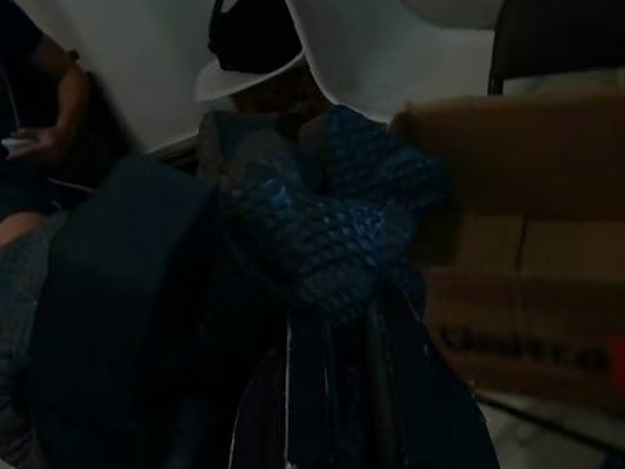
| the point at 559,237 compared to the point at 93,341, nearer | The point at 93,341 |
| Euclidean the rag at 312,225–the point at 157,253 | 2.5 cm |
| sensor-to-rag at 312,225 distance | 9.2 cm |
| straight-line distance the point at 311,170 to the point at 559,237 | 66.3 cm |
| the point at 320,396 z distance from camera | 7.6 cm |
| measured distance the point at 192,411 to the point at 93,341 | 2.1 cm |
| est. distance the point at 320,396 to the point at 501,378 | 51.0 cm |
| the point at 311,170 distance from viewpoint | 10.7 cm |
